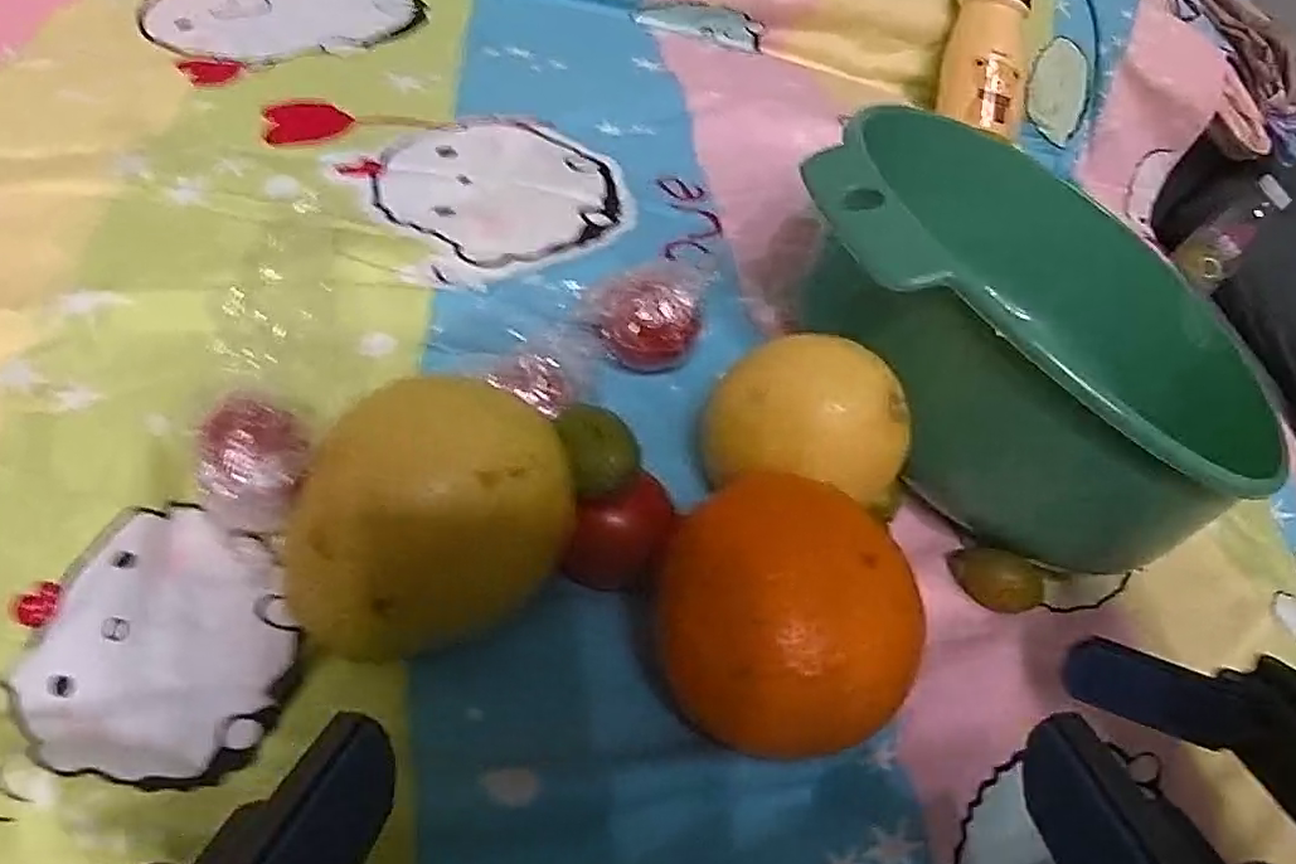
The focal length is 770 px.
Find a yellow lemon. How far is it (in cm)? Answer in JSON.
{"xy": [807, 423], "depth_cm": 18.9}
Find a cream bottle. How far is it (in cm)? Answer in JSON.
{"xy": [990, 58], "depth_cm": 49.9}
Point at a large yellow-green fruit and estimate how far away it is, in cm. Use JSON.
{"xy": [430, 518], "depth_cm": 13.0}
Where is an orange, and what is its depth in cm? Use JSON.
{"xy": [789, 612], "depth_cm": 15.0}
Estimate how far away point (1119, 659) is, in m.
0.18
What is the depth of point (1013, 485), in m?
0.21
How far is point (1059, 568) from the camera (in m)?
0.24
